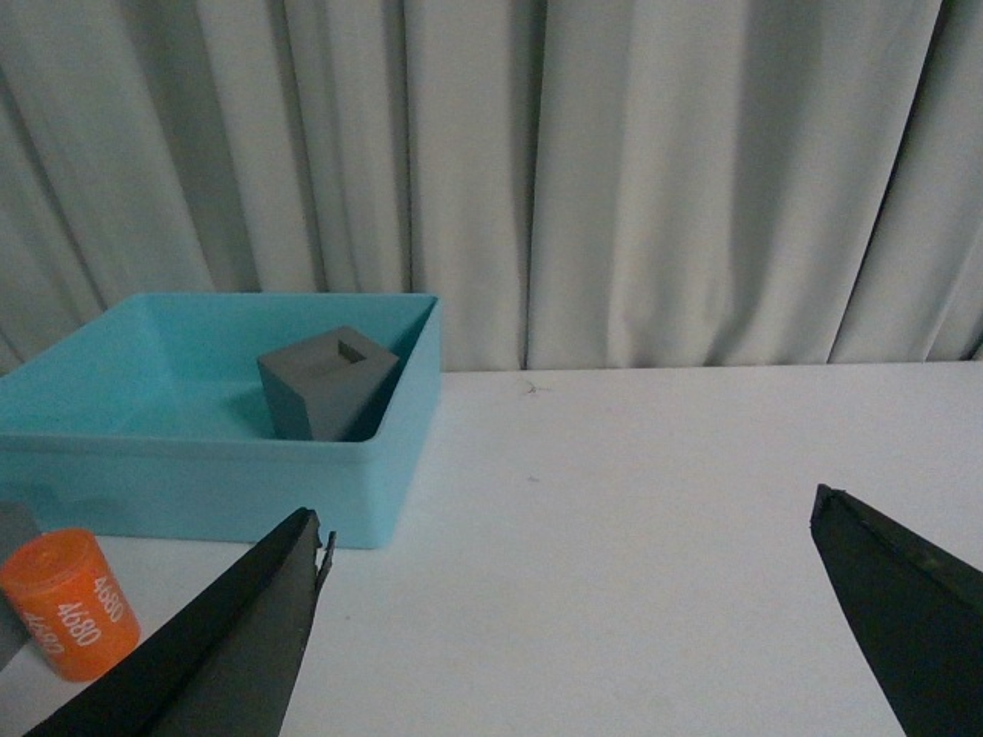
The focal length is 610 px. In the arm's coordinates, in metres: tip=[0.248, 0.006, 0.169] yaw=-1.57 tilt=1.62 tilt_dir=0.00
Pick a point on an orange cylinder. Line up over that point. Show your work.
Orange cylinder: at (65, 604)
Where the gripper would land: below the picture
Gap right in the picture: about -0.249 m
Gap up in the picture: about 0.157 m
Picture right, in the arm's axes = (cos(yaw), sin(yaw)) = (cos(-1.57), sin(-1.57)) = (0.001, -1.000)
Picture up, in the arm's axes = (-sin(yaw), cos(yaw)) = (1.000, 0.001)
Move = gap right * picture right + gap up * picture up = -0.249 * (0.001, -1.000) + 0.157 * (1.000, 0.001) = (0.157, 0.249) m
Target = tip + move = (0.248, 0.006) + (0.157, 0.249) = (0.405, 0.255) m
Length of the move = sqrt(0.157^2 + 0.249^2) = 0.294 m
Lined up before the move (within 0.02 m)? 0.294 >= 0.02, so no
